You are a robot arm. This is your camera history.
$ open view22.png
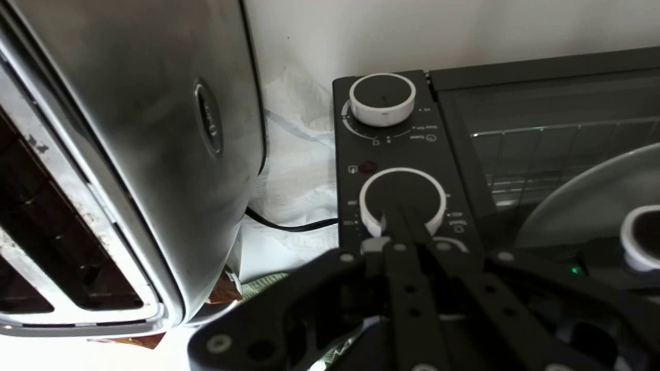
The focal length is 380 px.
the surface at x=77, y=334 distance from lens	0.213 meters
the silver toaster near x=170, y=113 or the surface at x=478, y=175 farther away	the surface at x=478, y=175
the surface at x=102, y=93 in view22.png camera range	0.132 meters
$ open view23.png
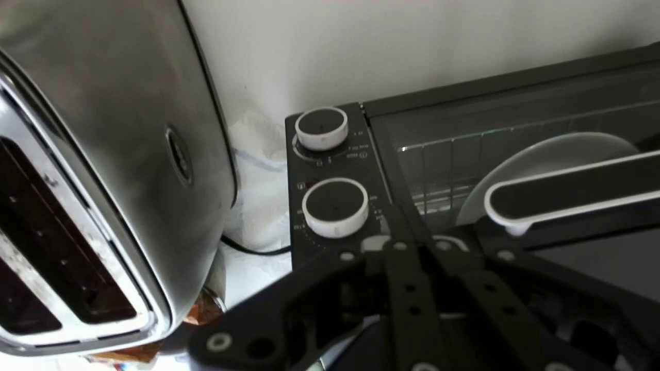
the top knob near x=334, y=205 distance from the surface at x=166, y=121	0.119 meters
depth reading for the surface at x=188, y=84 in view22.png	0.178 meters
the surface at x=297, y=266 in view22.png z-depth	0.423 meters
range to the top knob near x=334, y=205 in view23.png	0.234 meters
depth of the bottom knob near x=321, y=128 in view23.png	0.293 meters
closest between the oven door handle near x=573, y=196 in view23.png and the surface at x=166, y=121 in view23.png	the oven door handle near x=573, y=196 in view23.png
